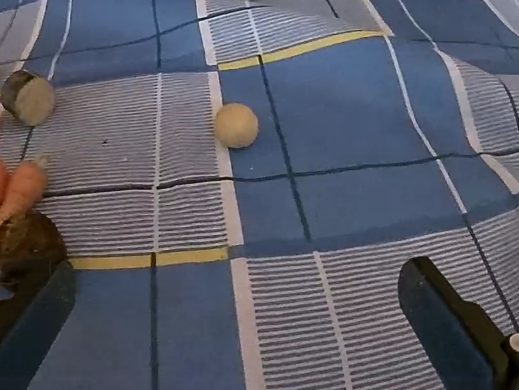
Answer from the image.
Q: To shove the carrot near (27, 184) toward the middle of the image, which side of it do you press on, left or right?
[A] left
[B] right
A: [A]
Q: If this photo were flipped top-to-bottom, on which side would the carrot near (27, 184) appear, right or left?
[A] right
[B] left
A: [B]
